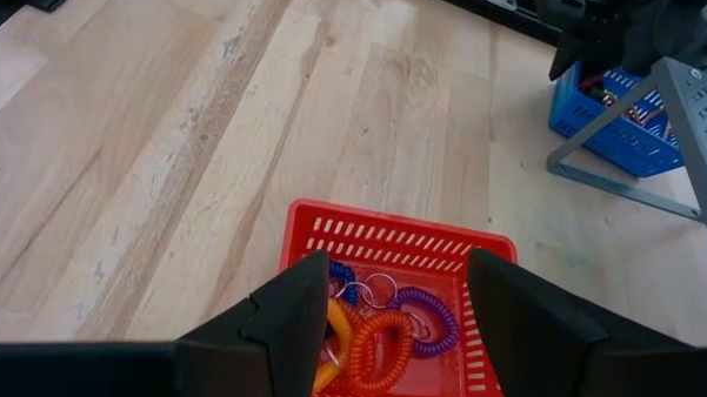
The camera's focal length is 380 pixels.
[request] Which is closer: the spot at pixel (634, 165), the red basket located at (393, 240)? Reply in plain English.
[reply] For the spot at pixel (634, 165) versus the red basket located at (393, 240), closer to the camera is the red basket located at (393, 240).
[request] What's the depth of the spot at pixel (35, 214) in this frame? Reply in plain English.
[reply] The spot at pixel (35, 214) has a depth from the camera of 24.0cm.
[request] How far is the spot at pixel (207, 78) away from the red basket located at (393, 240)? Reply in plain English.
[reply] The actual distance between the spot at pixel (207, 78) and the red basket located at (393, 240) is close to 21.1cm.
[request] What is the distance between the camera and the spot at pixel (674, 328)? Reply in plain English.
[reply] The spot at pixel (674, 328) is at a depth of 33.3cm.
[request] How far apart are the spot at pixel (674, 328) and the spot at pixel (421, 25) in real space, point to point? Reply in plain English.
[reply] The distance of the spot at pixel (674, 328) from the spot at pixel (421, 25) is about 39.7cm.
[request] Give the 3D distance separating the spot at pixel (559, 240) and the spot at pixel (35, 214). Reply in plain English.
[reply] Measured point to point, the spot at pixel (559, 240) and the spot at pixel (35, 214) are 40.4cm apart.
[request] distance camera the spot at pixel (559, 240)
Reply in plain English.
[reply] The z-distance from the camera to the spot at pixel (559, 240) is 34.6cm.
[request] The spot at pixel (207, 78) is how far from the camera? Reply in plain English.
[reply] The distance between the lens and the spot at pixel (207, 78) is 32.5cm.
